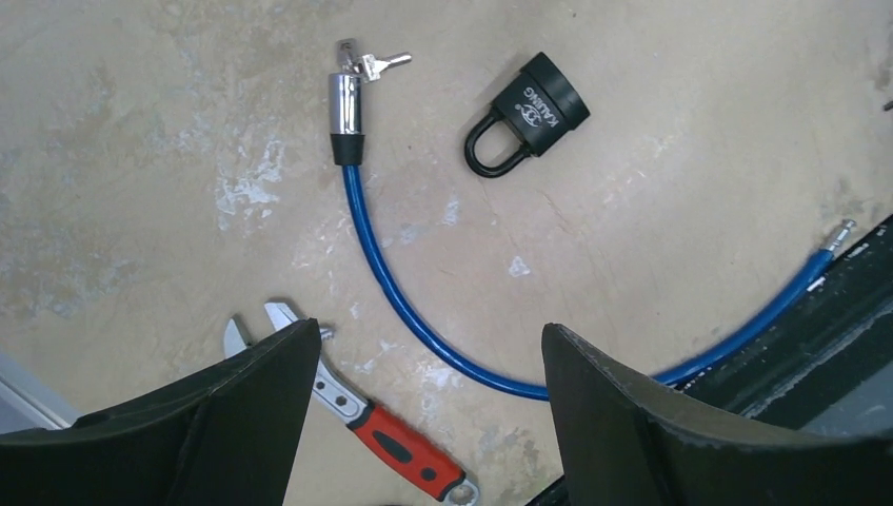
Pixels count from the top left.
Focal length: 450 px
Question: If the image were flipped so that up becomes down, which side of the red-handled wrench at (401, 447) would the small black padlock at (540, 105) be on, left or right? Format: JSON
Answer: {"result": "right"}

Question: Does moving the red-handled wrench at (401, 447) a short way to the left in the image take it farther from the small black padlock at (540, 105)? Format: JSON
Answer: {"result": "yes"}

